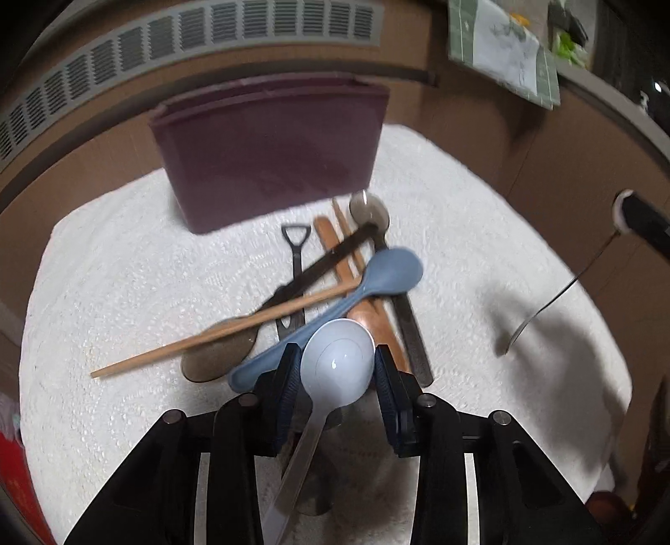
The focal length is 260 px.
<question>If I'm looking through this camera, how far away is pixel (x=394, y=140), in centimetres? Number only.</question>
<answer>33.2</answer>
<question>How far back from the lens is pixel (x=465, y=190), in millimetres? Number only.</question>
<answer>264</answer>
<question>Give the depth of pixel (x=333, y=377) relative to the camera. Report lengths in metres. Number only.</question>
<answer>0.115</answer>
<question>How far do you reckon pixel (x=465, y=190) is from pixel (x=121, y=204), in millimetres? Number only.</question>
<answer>409</answer>
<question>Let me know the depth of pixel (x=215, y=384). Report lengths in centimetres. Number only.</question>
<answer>12.5</answer>
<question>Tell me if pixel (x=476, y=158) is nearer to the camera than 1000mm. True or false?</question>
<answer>True.</answer>
